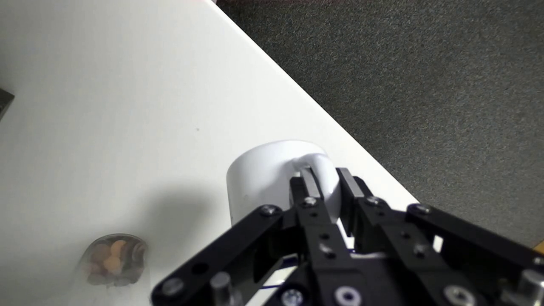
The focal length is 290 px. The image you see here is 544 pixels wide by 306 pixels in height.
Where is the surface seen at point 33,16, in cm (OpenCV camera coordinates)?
(-19.0, -11.0, 23.6)

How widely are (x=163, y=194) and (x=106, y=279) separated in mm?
106

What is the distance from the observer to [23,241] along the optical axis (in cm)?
33.0

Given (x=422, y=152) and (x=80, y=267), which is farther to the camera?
(x=422, y=152)

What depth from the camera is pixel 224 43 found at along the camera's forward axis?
0.950ft

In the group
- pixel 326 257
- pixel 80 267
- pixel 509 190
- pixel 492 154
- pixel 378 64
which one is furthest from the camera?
pixel 509 190

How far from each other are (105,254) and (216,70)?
24.9cm

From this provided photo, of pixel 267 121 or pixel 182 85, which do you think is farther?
pixel 267 121

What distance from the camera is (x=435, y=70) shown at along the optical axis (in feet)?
5.15

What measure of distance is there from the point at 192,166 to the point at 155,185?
0.160ft

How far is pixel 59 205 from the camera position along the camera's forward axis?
322mm

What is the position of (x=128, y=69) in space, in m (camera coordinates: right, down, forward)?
(-0.132, -0.079, 0.275)

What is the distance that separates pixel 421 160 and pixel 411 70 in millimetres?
686

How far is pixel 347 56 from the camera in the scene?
4.497 ft

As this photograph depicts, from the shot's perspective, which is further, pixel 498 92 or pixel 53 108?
pixel 498 92

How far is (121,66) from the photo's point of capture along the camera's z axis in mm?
272

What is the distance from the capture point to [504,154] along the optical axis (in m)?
2.17

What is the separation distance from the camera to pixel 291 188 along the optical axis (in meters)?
0.15

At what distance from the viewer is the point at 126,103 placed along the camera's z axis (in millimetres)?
290

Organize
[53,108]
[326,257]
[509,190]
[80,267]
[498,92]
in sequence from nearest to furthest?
[326,257] → [53,108] → [80,267] → [498,92] → [509,190]

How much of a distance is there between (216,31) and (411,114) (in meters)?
1.66

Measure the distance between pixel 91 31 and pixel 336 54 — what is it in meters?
1.25

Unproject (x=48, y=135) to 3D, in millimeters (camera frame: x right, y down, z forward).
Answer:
(-213, -16, 283)
